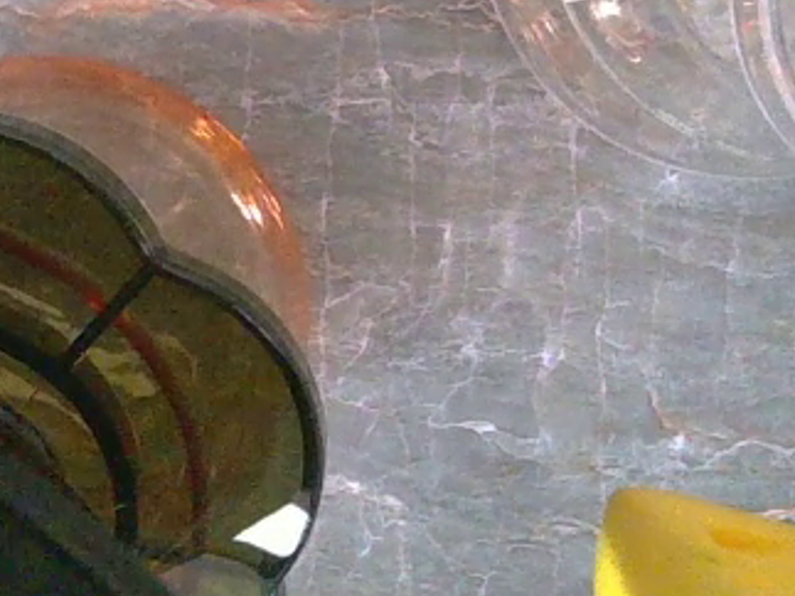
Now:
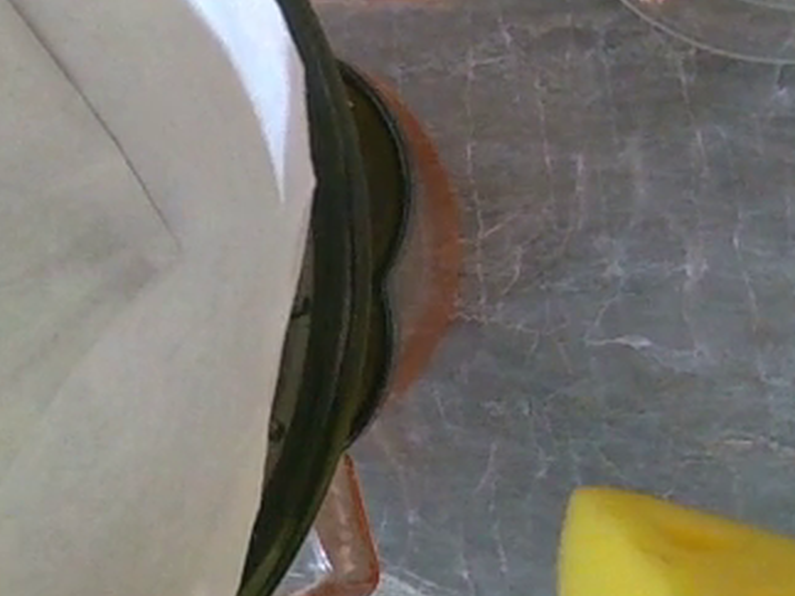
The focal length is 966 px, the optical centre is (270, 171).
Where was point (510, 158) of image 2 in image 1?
[370, 220]
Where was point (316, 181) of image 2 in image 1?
moved
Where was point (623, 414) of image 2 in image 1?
[457, 498]
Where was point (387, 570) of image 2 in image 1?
out of view
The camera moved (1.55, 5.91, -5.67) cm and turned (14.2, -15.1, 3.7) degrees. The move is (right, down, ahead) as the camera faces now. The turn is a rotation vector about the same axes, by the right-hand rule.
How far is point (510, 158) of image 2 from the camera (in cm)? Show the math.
In image 1: (370, 220)
Lens distortion: small
Without the rotation = (370, 220) rotated by (-14.2, 15.1, -3.7) degrees = (665, 465)
Disparity in y = 465 − 158 = 307 px
Pixels from centre = 465 − 171 = 294 px
Depth = (focal length × move down − pixels from centre × move ahead) ÷ disparity = (966 × 5.91 − 294 × (-5.67)) ÷ 307 = (5709.06 − (-1666.98)) ÷ 307 = 7376.04 ÷ 307 = 24.0 cm
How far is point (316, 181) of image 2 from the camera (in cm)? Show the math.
In image 1: it moved, so can't triangulate
Estimated depth ≈ 7.9 cm
